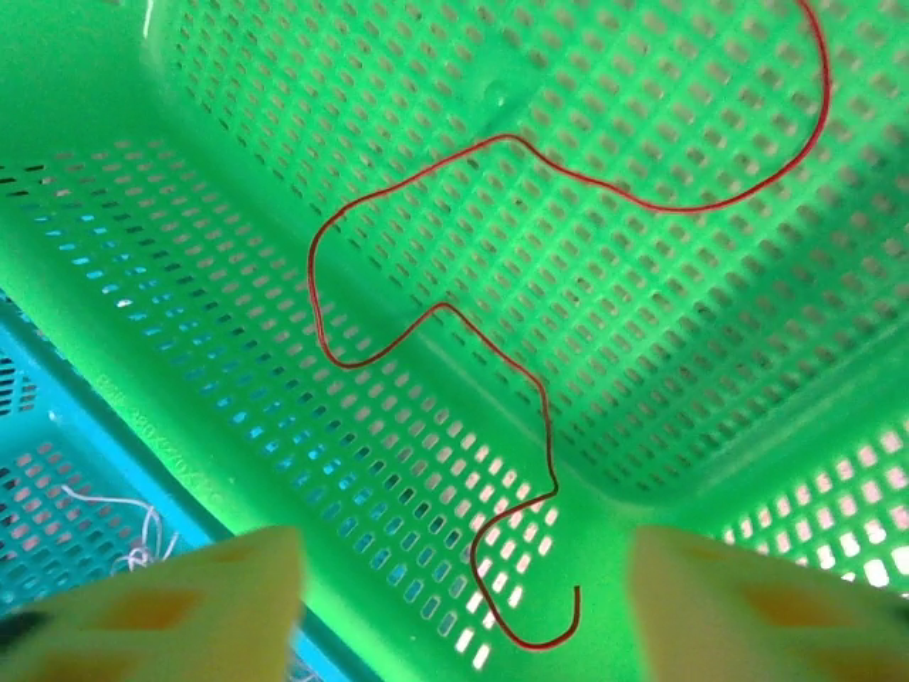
How far left or right of the fingertips is the green basket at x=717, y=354 in cm? A rough figure will do. Don't use digits.
Right by nine centimetres
Give the along-axis distance from the fingertip plane to the green basket. (in cm) A rough figure will do. Don't use digits.
Ten centimetres
